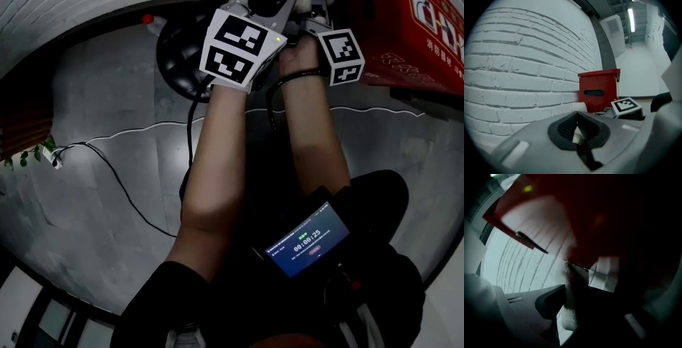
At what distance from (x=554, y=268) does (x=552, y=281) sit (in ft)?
0.192

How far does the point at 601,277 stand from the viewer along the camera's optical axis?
20.4 centimetres

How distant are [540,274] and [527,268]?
0.311 ft

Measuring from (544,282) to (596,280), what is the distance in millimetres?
233

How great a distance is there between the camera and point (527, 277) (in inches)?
8.28

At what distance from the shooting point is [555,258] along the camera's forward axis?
0.750 feet

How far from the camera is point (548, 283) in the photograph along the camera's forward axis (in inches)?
8.18

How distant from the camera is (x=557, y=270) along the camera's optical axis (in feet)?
0.718

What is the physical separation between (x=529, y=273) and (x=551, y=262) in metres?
0.136

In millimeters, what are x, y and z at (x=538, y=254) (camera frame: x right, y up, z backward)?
(-179, 29, -233)

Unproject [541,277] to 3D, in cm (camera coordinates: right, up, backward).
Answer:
(-14.8, -8.3, -21.2)

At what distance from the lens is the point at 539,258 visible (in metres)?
0.229

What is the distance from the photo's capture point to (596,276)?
20.7 centimetres

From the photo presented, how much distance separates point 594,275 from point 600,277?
0.031m

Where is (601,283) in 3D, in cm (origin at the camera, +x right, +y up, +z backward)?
(12.4, -10.5, -20.2)

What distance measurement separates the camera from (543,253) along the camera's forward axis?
0.233 meters

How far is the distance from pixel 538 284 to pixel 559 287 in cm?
19.6

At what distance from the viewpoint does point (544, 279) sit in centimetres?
21.1
